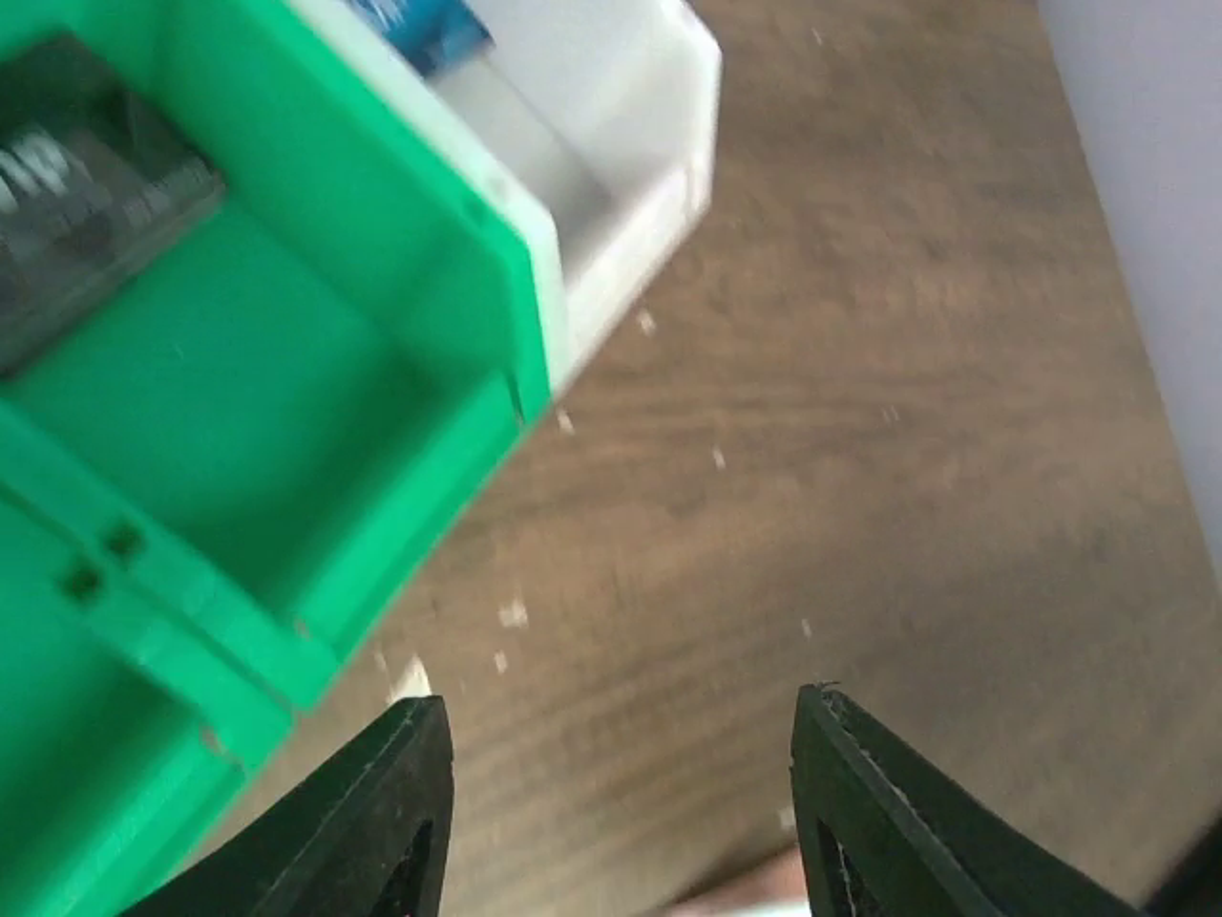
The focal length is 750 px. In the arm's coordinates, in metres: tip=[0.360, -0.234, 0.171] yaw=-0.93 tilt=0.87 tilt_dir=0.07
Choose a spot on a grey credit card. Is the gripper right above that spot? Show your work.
Grey credit card: at (104, 186)
Going straight down, the gripper lands at: (338, 698)
Gap right in the picture ≈ -0.080 m
Gap up in the picture ≈ 0.136 m
Picture right, in the arm's axes = (cos(yaw), sin(yaw)) = (cos(-0.93), sin(-0.93)) = (0.598, -0.802)
Picture up, in the arm's axes = (-sin(yaw), cos(yaw)) = (0.802, 0.598)
Move = gap right · picture right + gap up · picture up = -0.080 · (0.598, -0.802) + 0.136 · (0.802, 0.598) = (0.061, 0.145) m
Goal = tip + move = (0.360, -0.234) + (0.061, 0.145) = (0.421, -0.089) m
Length of the move = √(0.061² + 0.145²) = 0.157 m
Lined up (within 0.02 m)? 0.157 ≥ 0.02, so no
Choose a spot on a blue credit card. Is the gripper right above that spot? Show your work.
Blue credit card: at (434, 33)
Going straight down, the gripper lands at: (338, 698)
Gap right in the picture ≈ 0.006 m
Gap up in the picture ≈ 0.231 m
Picture right, in the arm's axes = (cos(yaw), sin(yaw)) = (cos(-0.93), sin(-0.93)) = (0.598, -0.802)
Picture up, in the arm's axes = (-sin(yaw), cos(yaw)) = (0.802, 0.598)
Move = gap right · picture right + gap up · picture up = 0.006 · (0.598, -0.802) + 0.231 · (0.802, 0.598) = (0.189, 0.133) m
Goal = tip + move = (0.360, -0.234) + (0.189, 0.133) = (0.549, -0.101) m
Length of the move = √(0.189² + 0.133²) = 0.231 m
Lined up (within 0.02 m)? 0.231 ≥ 0.02, so no
